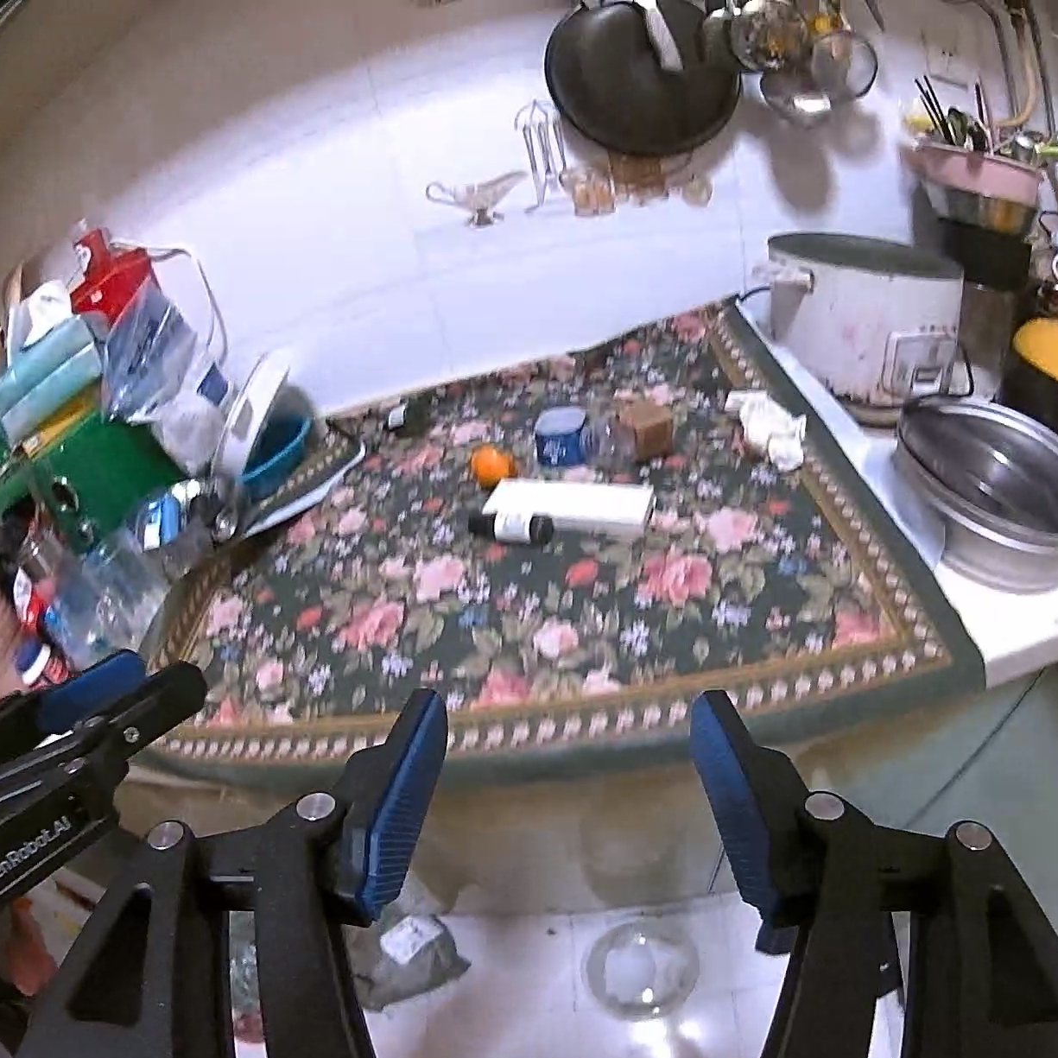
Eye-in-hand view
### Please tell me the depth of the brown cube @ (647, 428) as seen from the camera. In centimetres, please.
48.5 cm

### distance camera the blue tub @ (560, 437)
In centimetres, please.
52.7 cm

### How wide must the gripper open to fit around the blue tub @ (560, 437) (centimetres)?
5.4 cm

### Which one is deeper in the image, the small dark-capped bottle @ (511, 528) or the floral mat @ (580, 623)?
The small dark-capped bottle

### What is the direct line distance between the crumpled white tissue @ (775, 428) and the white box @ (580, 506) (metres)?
0.211 m

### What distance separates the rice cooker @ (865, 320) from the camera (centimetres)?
42.5 cm

